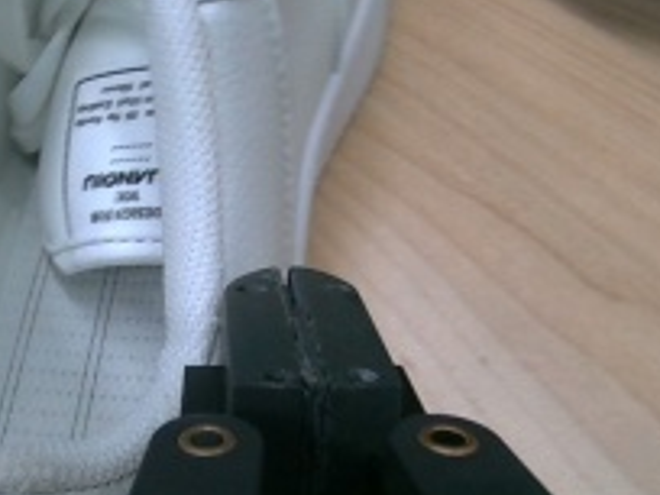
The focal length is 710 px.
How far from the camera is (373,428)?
3.13 inches

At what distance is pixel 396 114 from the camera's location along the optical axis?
0.710ft

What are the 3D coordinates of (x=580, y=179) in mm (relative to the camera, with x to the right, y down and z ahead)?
(64, -17, 195)

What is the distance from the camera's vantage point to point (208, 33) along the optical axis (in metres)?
0.141

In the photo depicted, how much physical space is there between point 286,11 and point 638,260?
0.104 m

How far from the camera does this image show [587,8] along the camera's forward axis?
9.04 inches

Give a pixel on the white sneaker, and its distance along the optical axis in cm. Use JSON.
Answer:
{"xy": [30, 276], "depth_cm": 18.1}

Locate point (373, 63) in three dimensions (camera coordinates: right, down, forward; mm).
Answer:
(13, -57, 224)

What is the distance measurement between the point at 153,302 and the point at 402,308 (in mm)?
65

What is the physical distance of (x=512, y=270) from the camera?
0.182m

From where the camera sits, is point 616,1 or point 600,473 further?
point 616,1

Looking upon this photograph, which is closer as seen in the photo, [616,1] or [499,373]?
[499,373]

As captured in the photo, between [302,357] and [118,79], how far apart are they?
117mm

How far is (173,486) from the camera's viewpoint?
63mm

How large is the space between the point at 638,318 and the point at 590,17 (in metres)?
0.102

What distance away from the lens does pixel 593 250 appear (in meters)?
0.183

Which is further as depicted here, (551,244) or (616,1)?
(616,1)

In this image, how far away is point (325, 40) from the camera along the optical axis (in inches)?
7.71
